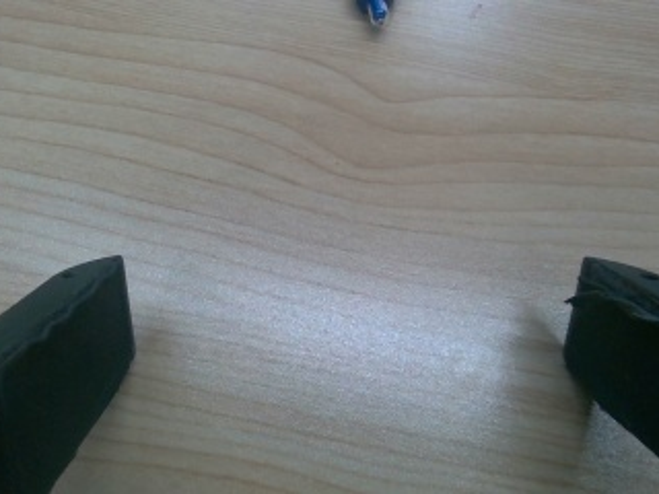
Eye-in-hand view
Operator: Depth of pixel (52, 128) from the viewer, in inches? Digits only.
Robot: 4.8
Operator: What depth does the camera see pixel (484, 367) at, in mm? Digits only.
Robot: 98
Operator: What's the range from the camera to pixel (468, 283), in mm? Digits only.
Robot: 106
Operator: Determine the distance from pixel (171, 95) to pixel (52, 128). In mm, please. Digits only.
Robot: 34
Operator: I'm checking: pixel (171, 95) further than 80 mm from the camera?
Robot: yes
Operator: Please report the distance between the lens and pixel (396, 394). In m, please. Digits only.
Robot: 0.094
